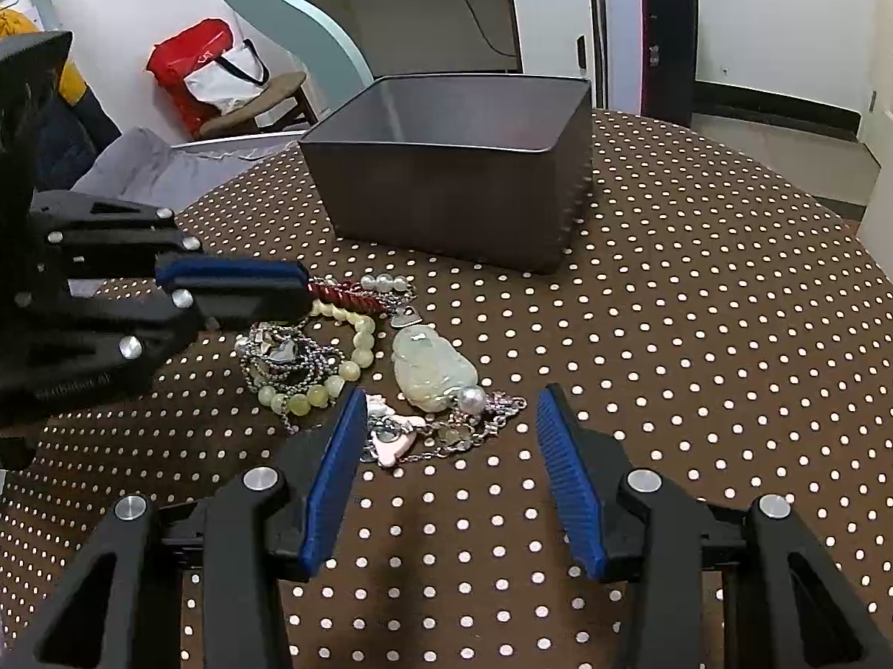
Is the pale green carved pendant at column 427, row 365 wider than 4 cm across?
nope
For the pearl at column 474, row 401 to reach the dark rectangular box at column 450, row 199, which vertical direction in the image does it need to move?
up
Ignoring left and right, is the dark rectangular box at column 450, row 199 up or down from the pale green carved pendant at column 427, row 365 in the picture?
up
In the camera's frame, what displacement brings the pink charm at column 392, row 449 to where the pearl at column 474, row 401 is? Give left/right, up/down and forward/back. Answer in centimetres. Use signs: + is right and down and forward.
+3.0, -1.8, +0.4
